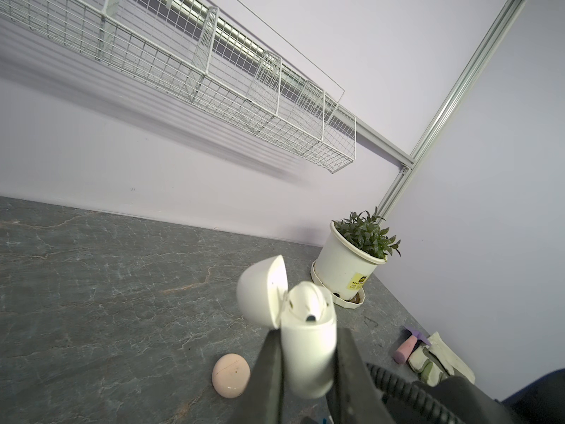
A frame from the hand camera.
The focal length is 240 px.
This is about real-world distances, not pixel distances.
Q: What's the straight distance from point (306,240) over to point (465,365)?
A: 54.8 cm.
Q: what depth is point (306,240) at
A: 81.9 cm.
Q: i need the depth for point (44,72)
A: 40.9 cm.
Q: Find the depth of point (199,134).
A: 54.1 cm.
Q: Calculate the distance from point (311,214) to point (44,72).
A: 63.9 cm.
